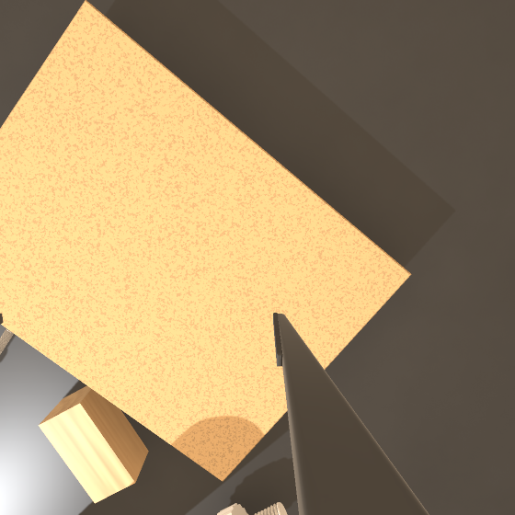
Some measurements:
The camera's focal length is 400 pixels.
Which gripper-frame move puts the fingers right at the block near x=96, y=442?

The fingertips need to go 5.8 centimeters left, 11.3 centimeters down and 8.3 centimeters forward.

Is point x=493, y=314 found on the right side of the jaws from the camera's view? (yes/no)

yes

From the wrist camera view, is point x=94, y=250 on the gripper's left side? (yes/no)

yes

